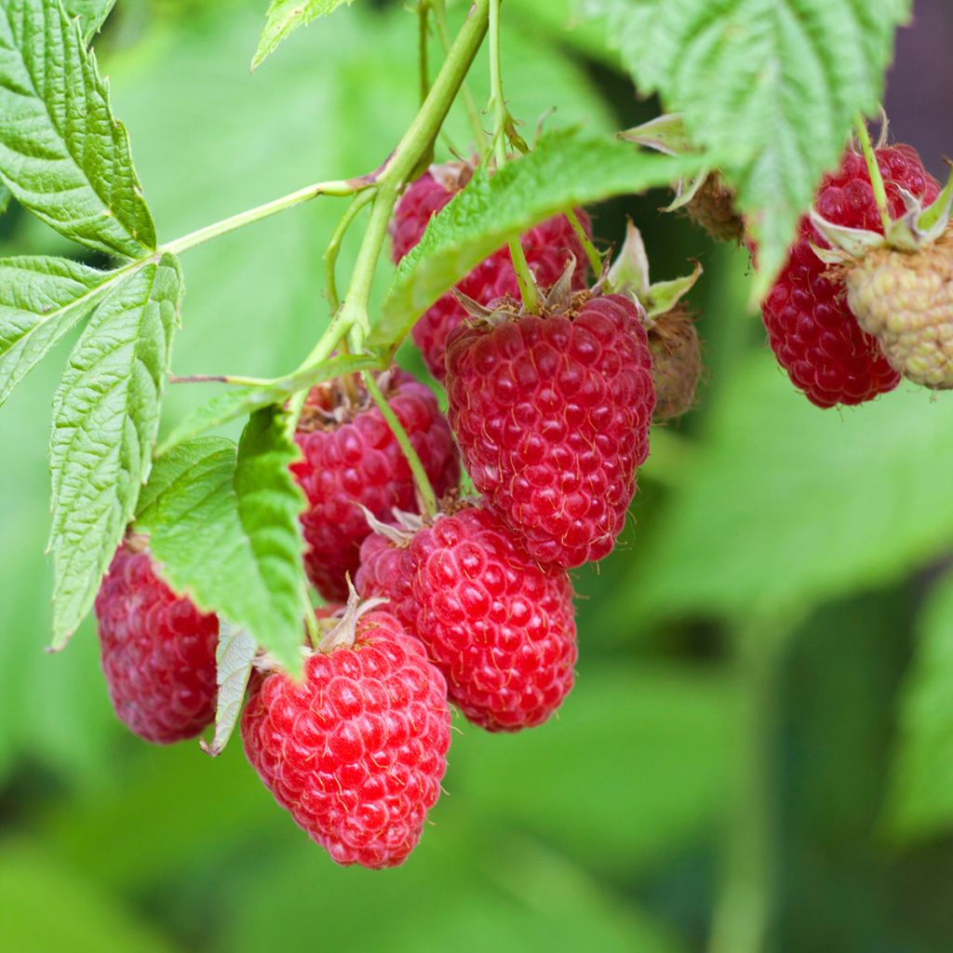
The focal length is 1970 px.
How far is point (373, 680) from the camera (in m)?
0.187
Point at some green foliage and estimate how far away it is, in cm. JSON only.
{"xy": [107, 429], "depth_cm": 17.9}
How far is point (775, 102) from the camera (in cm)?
15.3
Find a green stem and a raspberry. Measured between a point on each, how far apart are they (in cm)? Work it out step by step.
Green stem: at (268, 210), depth ~ 18.4 cm
Raspberry: at (556, 421), depth ~ 18.7 cm
Offset in the image plane ~ 3.3 cm
Depth offset = 18.7 - 18.4 = 0.3 cm
Distance = sqrt(offset in the image plane**2 + depth offset**2) = sqrt(3.3**2 + 0.3**2) = 3.3 cm
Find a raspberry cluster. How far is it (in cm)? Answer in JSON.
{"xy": [421, 565], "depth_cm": 19.3}
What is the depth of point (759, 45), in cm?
15.5
